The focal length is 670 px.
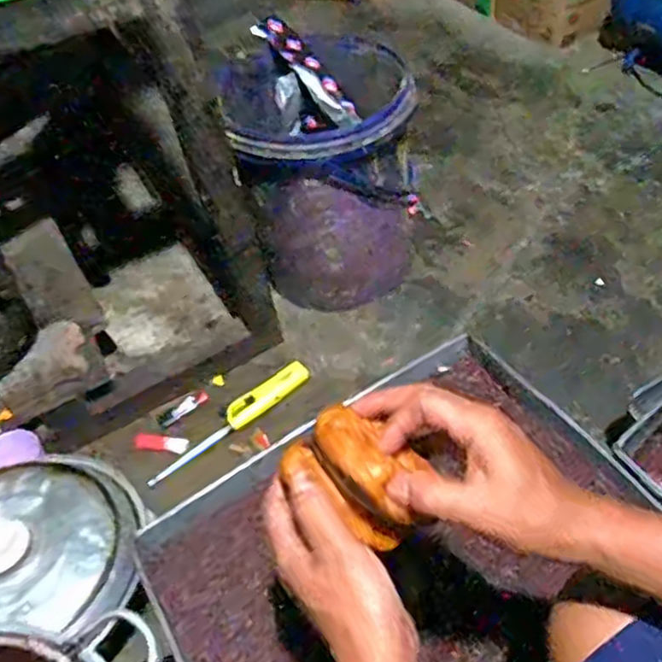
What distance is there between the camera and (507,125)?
5.138 feet

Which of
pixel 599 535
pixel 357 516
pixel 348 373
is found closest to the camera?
pixel 599 535

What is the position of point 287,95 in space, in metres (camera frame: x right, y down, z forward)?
(-0.067, -0.370, 1.053)

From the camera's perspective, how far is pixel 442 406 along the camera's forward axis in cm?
40.7

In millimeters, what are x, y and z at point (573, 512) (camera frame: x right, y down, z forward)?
(139, 105, 381)

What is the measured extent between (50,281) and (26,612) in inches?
18.16

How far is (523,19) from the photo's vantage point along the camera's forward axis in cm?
197.3

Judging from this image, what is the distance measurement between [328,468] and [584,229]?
3.417 ft

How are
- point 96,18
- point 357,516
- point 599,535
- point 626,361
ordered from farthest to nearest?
point 626,361, point 96,18, point 357,516, point 599,535

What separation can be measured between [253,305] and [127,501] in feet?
1.19

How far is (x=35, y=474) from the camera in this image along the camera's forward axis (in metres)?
0.87

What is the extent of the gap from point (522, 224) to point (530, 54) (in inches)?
28.45

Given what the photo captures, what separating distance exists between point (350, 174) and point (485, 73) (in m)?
1.10

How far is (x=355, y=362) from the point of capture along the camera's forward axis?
1.19 metres

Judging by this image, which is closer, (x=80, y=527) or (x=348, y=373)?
(x=80, y=527)

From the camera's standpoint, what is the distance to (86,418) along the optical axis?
1065 mm

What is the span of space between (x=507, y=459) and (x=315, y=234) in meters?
0.79

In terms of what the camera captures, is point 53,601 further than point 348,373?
No

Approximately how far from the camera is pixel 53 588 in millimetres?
780

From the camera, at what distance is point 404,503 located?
0.40 metres

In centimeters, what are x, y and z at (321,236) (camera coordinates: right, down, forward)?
(-1.3, -16.0, 113.6)

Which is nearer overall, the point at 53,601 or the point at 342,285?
the point at 53,601

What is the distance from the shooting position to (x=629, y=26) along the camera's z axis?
5.422ft
